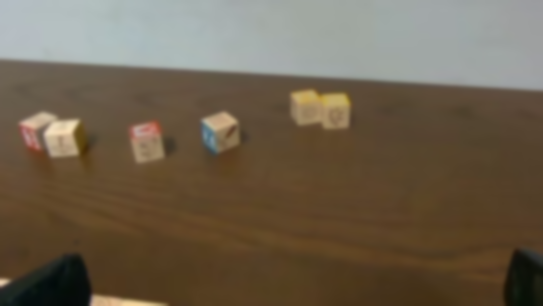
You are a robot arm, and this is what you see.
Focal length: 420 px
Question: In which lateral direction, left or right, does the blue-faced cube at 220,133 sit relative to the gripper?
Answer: left

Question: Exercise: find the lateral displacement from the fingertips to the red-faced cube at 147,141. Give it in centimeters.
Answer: left by 14.4

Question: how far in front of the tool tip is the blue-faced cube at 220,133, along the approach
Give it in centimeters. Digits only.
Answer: 32.1

